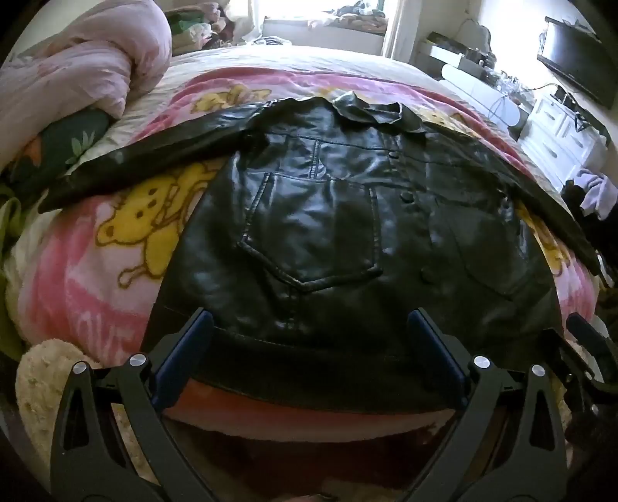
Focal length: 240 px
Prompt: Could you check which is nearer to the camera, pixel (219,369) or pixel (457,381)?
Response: Pixel (457,381).

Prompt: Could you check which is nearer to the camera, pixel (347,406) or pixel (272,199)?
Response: Pixel (347,406).

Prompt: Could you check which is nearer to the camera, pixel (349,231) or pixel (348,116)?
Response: Pixel (349,231).

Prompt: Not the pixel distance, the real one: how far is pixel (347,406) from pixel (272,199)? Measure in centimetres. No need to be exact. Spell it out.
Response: Twenty centimetres.

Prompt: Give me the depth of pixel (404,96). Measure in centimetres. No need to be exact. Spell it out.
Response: Fifty-nine centimetres.

